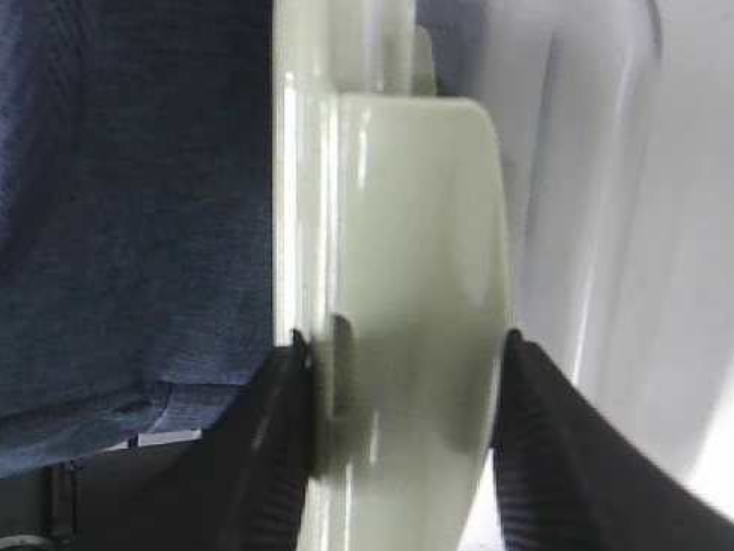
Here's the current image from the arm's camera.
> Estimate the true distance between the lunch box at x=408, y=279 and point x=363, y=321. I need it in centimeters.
Just about 0.9 cm.
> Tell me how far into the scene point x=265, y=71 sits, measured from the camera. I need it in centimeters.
About 16.4 cm.
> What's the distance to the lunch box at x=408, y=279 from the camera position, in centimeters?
Close to 10.3 cm.
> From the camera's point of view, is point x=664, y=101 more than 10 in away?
nope
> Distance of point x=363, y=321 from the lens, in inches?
Its depth is about 4.2 in.
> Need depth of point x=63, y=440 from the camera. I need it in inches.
It's 8.4 in away.
